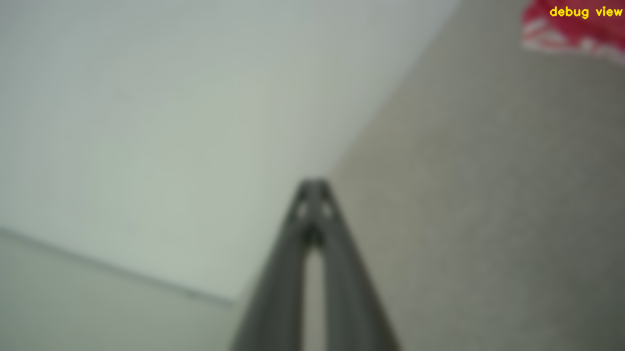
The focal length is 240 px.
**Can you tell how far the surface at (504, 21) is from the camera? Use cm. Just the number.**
23.5

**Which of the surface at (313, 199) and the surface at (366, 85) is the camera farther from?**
surface at (366, 85)

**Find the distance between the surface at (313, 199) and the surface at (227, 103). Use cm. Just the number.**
59.3

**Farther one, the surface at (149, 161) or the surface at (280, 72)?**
surface at (149, 161)

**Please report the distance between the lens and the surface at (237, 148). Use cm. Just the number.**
67.4

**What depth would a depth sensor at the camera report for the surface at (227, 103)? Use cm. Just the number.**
61.1

